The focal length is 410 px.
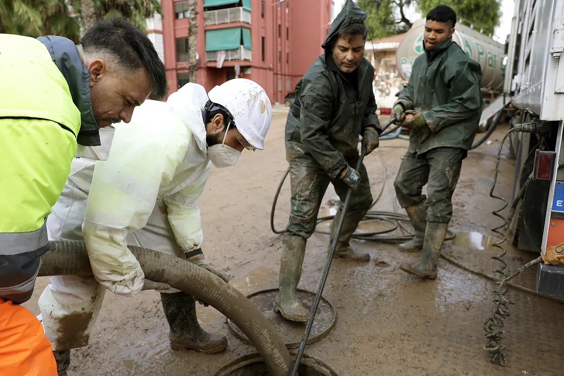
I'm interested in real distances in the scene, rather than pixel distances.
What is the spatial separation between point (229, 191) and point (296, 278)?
3.63 metres

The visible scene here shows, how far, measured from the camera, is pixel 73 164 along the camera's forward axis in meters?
1.98

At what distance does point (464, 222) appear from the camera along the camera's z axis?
5.01m

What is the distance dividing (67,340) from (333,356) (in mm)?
1533

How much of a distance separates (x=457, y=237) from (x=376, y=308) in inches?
75.3

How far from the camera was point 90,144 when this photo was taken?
1416 millimetres

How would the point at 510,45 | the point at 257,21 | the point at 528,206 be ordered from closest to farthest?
the point at 528,206, the point at 510,45, the point at 257,21

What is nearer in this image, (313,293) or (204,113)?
(204,113)

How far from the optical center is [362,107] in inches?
129

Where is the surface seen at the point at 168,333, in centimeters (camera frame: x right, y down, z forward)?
(-79, 101, 286)

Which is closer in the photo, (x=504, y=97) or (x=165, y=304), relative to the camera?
(x=165, y=304)

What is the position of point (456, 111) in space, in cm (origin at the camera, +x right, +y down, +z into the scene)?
(143, -63, 339)

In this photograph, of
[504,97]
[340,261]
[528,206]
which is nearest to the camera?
[528,206]

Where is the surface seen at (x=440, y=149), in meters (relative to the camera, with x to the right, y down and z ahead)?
(1.35, -0.33, 3.53)

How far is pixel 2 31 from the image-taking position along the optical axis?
42.8 ft

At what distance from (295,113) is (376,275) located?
5.24 ft

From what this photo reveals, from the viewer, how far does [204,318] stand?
3061 mm

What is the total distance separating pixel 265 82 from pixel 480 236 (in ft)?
78.6

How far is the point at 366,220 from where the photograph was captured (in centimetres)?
523

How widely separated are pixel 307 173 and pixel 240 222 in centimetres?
214

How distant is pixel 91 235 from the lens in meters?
1.67

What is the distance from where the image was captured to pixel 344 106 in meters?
3.09

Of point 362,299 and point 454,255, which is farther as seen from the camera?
point 454,255
